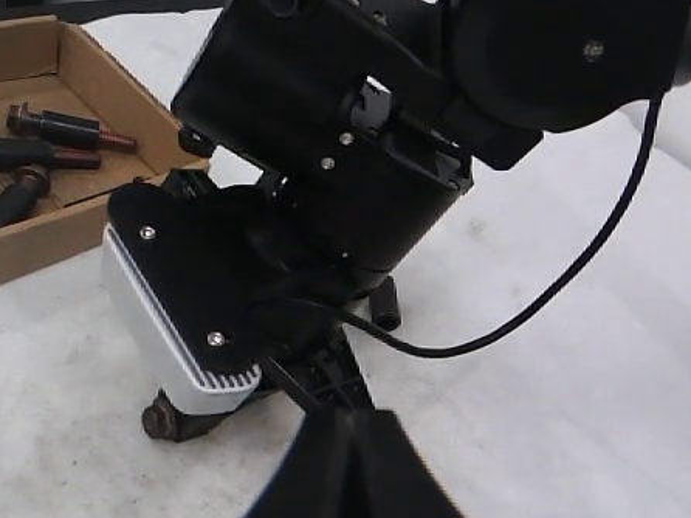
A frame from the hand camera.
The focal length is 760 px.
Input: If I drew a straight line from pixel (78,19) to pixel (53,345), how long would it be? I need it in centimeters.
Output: Approx. 30.6 centimeters.
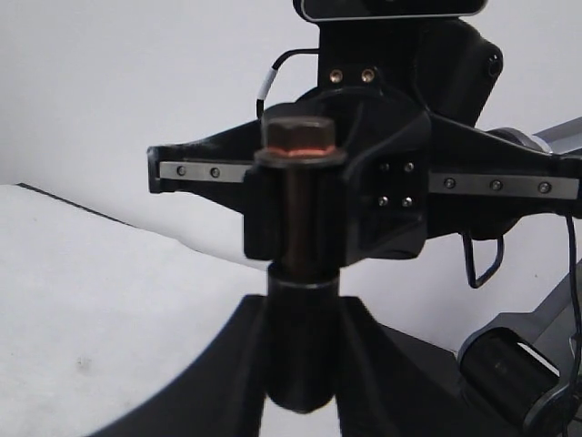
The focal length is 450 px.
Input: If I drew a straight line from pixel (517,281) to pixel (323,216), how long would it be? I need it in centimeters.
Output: Approx. 69.1 centimeters.
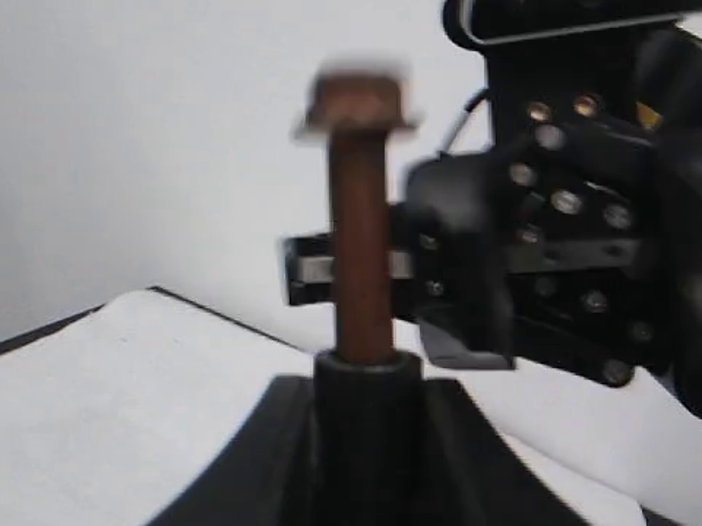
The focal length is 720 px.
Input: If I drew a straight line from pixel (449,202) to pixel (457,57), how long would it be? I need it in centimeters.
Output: Approx. 50.5 centimeters.
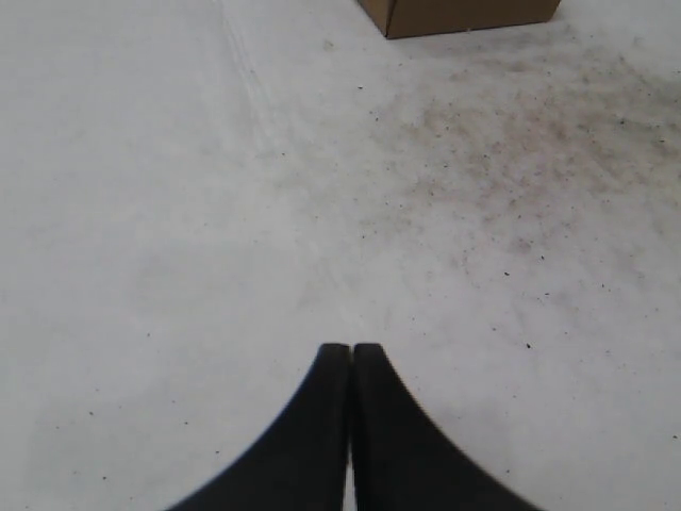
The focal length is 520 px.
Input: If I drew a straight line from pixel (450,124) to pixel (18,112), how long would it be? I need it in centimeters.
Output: Approx. 24.4 centimeters.
